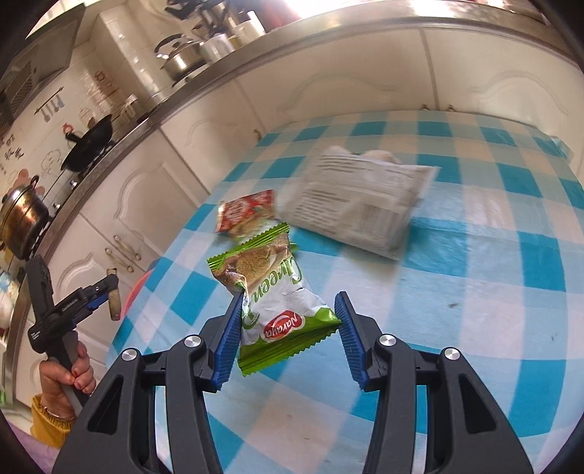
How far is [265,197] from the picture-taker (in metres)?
0.27

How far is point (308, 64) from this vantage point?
33.2 cm

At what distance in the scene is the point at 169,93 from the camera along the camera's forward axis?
2.735ft

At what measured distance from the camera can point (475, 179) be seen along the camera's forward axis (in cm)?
17.8

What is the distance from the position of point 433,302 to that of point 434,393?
9.4 cm

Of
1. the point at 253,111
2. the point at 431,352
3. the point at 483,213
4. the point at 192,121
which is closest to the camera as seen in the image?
the point at 431,352

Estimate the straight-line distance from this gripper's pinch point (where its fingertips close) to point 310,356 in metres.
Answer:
0.05

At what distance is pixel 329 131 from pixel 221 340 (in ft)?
1.25

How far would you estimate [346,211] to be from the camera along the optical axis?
0.19 metres

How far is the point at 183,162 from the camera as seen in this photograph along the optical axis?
29.70 inches

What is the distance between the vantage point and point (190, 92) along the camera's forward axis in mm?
449

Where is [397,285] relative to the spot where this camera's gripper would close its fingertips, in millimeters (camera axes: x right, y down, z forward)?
(76, -4, 24)

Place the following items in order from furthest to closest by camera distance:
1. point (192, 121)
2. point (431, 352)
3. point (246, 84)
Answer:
point (192, 121)
point (246, 84)
point (431, 352)

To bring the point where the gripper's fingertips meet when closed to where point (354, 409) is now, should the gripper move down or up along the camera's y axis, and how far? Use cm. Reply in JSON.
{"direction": "down", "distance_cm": 7.0}

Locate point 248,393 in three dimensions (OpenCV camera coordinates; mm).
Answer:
(-34, 115, 139)

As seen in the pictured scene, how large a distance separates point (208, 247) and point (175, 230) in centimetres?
60.5

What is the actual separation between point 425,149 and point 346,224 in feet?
0.57

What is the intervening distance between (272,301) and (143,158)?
2.573 ft

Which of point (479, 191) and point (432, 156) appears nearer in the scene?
point (479, 191)

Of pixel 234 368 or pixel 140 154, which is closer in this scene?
pixel 234 368

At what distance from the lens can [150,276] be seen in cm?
29.3

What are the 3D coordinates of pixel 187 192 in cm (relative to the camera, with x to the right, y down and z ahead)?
(-41.6, -19.0, 79.5)

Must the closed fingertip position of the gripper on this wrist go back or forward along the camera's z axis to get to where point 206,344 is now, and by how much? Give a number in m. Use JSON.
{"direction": "back", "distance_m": 0.055}

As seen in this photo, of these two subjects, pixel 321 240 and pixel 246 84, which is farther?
pixel 246 84

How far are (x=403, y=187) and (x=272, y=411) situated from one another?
196mm

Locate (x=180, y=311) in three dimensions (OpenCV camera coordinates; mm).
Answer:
(-127, 79, 221)

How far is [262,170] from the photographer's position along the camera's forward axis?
13.98 inches
